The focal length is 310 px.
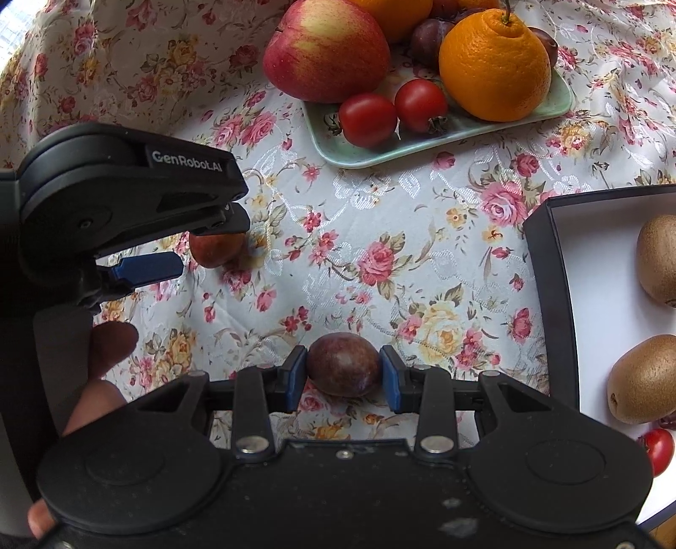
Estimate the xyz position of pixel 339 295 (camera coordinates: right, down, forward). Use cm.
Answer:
(-0.4, 1.0, 17.5)

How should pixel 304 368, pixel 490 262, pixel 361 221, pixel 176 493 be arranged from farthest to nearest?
pixel 361 221
pixel 490 262
pixel 304 368
pixel 176 493

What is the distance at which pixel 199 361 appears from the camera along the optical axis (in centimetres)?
18.9

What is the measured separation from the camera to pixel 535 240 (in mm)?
139

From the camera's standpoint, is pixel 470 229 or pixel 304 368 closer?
pixel 304 368

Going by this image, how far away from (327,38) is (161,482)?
0.183 metres

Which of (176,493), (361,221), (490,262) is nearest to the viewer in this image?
(176,493)

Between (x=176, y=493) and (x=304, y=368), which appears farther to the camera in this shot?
(x=304, y=368)

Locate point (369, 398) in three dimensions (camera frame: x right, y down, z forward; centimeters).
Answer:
(1.2, 6.6, 16.2)

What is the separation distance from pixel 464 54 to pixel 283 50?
3.78 inches

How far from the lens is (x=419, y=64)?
0.186 metres

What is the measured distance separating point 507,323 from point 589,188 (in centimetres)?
10.3

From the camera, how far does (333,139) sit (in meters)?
0.187

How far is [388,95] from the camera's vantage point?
18.4 cm

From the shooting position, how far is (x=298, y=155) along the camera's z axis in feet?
0.636

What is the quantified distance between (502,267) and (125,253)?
0.280m

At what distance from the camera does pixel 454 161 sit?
172mm

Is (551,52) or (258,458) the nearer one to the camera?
(258,458)

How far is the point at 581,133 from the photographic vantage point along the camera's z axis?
145mm

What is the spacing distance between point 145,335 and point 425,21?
0.305 m

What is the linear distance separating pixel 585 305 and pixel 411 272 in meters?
0.105

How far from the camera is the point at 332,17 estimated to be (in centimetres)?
12.3

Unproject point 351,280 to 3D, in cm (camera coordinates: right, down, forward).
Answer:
(0.2, 0.2, 17.4)
